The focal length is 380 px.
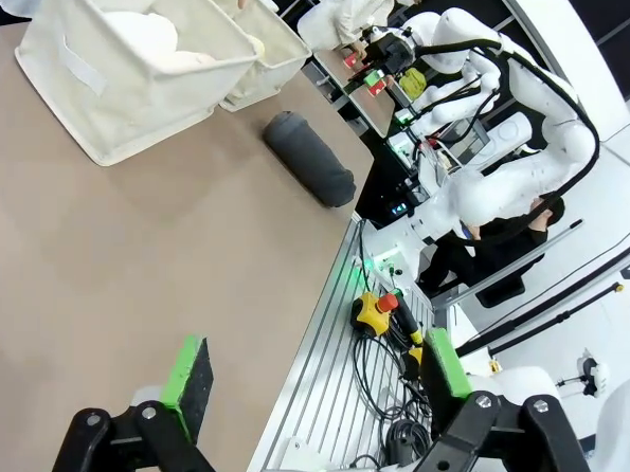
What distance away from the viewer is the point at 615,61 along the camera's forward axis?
9.675ft

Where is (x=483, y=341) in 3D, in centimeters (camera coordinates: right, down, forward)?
(34.4, 21.5, 71.4)

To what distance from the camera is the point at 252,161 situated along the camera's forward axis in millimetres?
621

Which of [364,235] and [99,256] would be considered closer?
[99,256]

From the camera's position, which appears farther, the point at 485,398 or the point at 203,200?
the point at 203,200

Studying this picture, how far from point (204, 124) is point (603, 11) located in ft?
14.654

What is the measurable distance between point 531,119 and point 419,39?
3.921 metres

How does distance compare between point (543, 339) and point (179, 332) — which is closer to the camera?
point (179, 332)

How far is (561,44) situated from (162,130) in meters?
4.225

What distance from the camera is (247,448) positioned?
331 millimetres

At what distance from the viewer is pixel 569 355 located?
1.982 meters

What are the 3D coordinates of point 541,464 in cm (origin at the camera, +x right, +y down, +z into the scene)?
(6.0, 6.0, 7.6)

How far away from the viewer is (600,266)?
588 millimetres

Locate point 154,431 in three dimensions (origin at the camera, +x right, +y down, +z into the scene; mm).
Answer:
(-45, 54, 91)

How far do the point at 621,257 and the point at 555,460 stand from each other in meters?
0.723

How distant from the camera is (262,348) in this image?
42.2cm

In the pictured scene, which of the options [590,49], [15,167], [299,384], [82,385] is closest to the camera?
[82,385]

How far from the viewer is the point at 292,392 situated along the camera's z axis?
1.988ft

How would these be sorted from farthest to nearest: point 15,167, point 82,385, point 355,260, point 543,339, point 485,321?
point 485,321 → point 543,339 → point 355,260 → point 15,167 → point 82,385

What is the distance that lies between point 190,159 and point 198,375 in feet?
1.398

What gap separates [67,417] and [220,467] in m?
0.146

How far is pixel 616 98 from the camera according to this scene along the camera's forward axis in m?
3.134

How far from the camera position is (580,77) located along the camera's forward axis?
3171mm
